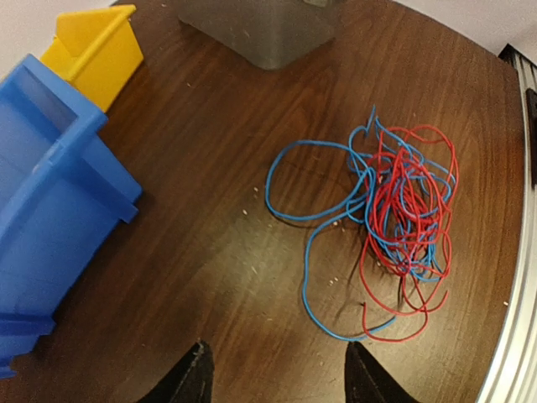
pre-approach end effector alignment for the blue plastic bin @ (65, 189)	Left: 5.4 inches and up: 1.5 inches
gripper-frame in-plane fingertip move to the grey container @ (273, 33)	Left: 0.2 inches and up: 5.7 inches
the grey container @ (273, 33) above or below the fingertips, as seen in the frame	Above
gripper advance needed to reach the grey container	8.6 inches
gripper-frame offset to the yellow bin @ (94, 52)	Left: 7.1 inches, up: 5.6 inches and forward: 7.3 inches
